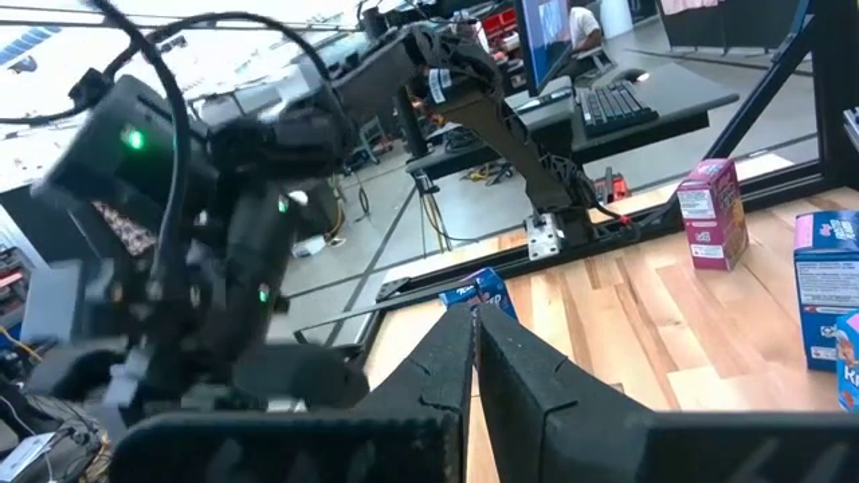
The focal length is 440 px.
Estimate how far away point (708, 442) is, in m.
0.035
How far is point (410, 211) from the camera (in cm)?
450.1
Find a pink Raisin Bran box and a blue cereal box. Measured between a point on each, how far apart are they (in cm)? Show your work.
Pink Raisin Bran box: pixel (708, 189), depth ≈ 50.5 cm
Blue cereal box: pixel (824, 235), depth ≈ 34.8 cm
Difference in the image plane ≈ 5.7 cm
Depth difference = 50.5 - 34.8 = 15.7 cm
Distance = √(difference in the image plane² + depth difference²) = √(5.7² + 15.7²) = 16.7 cm
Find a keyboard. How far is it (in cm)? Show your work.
Pixel: (612, 106)
Opposite edges: (581, 113), (641, 101)
Apparent size = √((641 - 581)² + (113 - 101)²) = 61 px
True size ≈ 14.9 cm
Distance from the camera = focal length · true size / apparent size = 440 · 14.9 / 61 = 107.5 cm
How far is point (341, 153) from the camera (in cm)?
30.3
